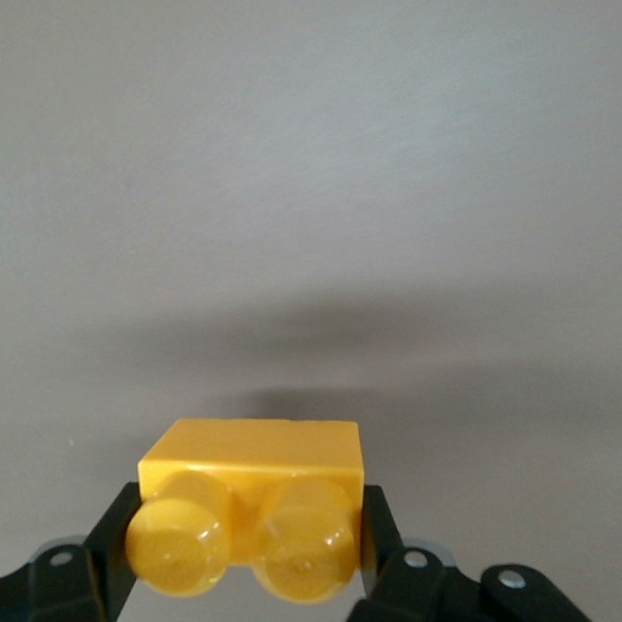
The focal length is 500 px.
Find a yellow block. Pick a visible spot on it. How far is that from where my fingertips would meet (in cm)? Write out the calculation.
Where the fingertips would meet: at (253, 506), depth ~ 16.4 cm
Yellow block: at (262, 493), depth ~ 13.1 cm
Forward = object depth - fingertip depth = 13.1 - 16.4 = -3.3 cm
Right of the fingertips ~ 0.4 cm
Down from the fingertips ~ -1.6 cm
Total distance = sqrt(forward**2 + right**2 + down**2) = sqrt((-3.3)**2 + 0.4**2 + (-1.6)**2) = 3.7 cm
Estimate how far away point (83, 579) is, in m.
0.103
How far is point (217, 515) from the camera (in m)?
0.121
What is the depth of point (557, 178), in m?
0.228
